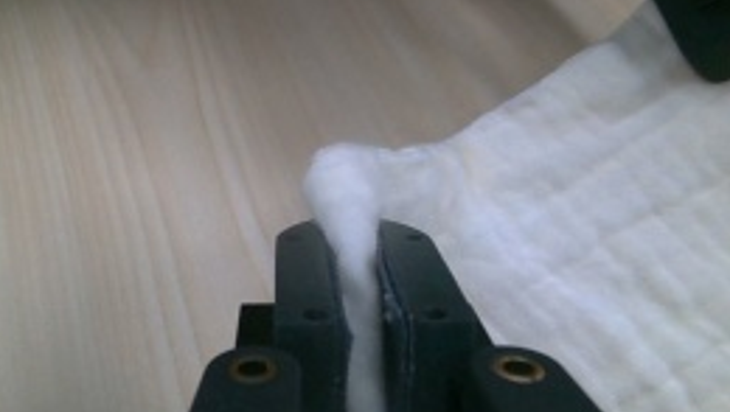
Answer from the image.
Q1. How far does the spot at pixel (94, 281) lie from the point of view of this shot (meters)? Just the number.
A1. 0.145

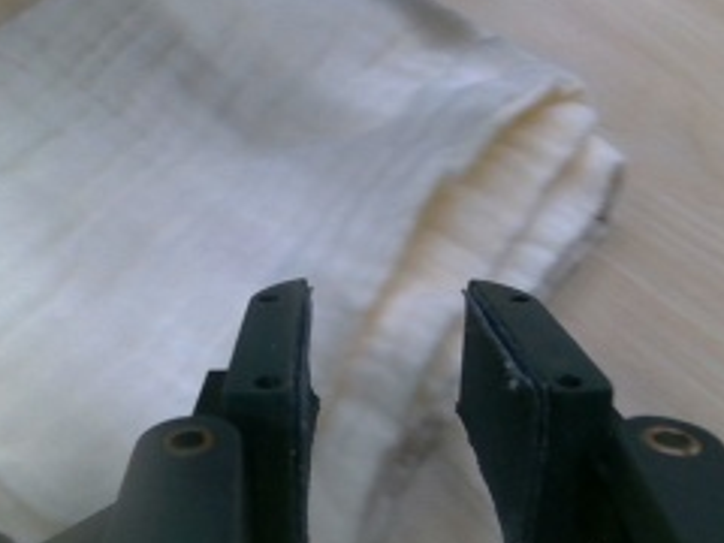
Q2. How far does the spot at pixel (450, 61) lie from the point of view of this shot (meters)? Just the number.
A2. 0.149

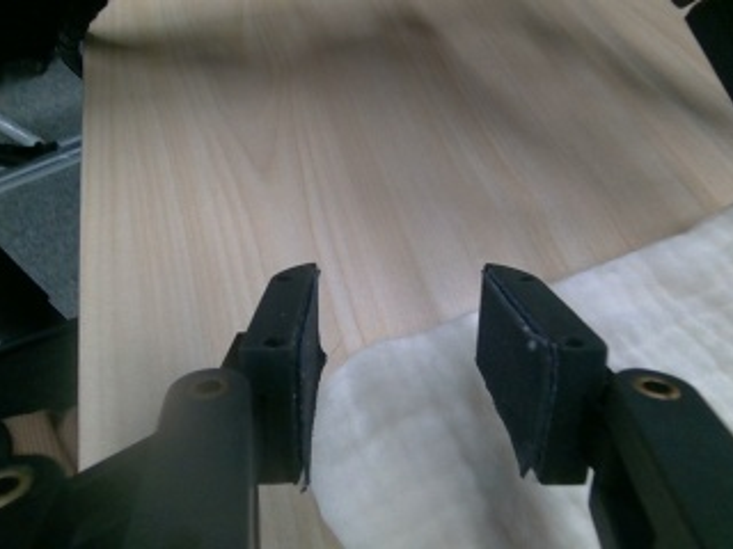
Q3. How far does the spot at pixel (211, 508) lie from the point of view of this shot (meters)? Just the number.
A3. 0.049

